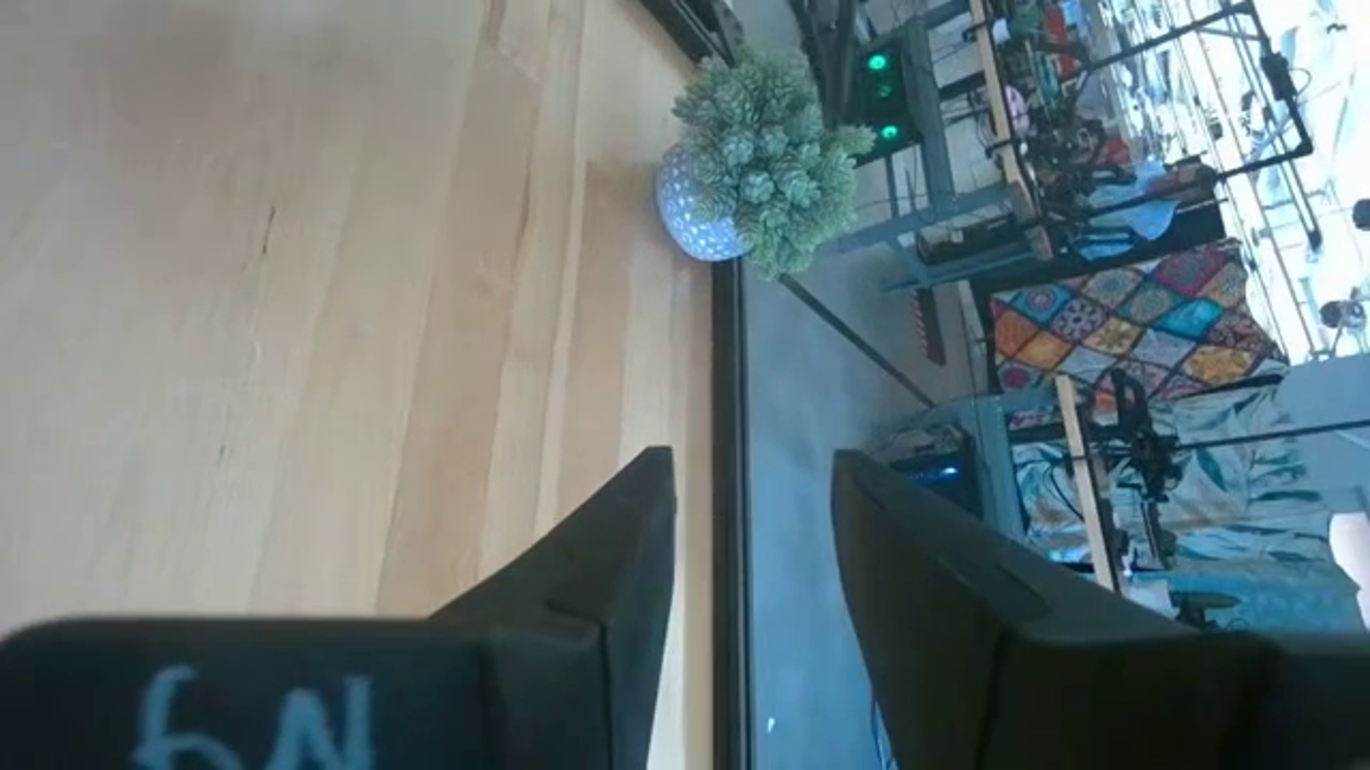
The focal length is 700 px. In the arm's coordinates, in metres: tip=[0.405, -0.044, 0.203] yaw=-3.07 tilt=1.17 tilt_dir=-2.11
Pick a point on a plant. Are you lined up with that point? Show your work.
Plant: pixel (773, 161)
Spot straight below the gripper: (177, 627)
Error right in the image ≈ 0.204 m
Error up in the image ≈ 0.303 m
Image right, in the arm's axes = (cos(yaw), sin(yaw)) = (cos(-3.07), sin(-3.07)) = (-0.997, -0.072)
Image up, in the arm's axes = (-sin(yaw), cos(yaw)) = (0.072, -0.997)
Move = error right · image right + error up · image up = 0.204 · (-0.997, -0.072) + 0.303 · (0.072, -0.997) = (-0.182, -0.317) m
Target = tip + move = (0.405, -0.044) + (-0.182, -0.317) = (0.223, -0.361) m
Distance to move = √((-0.182)² + (-0.317)²) = 0.366 m
Lined up (within 0.02 m)? 0.366 ≥ 0.02, so no
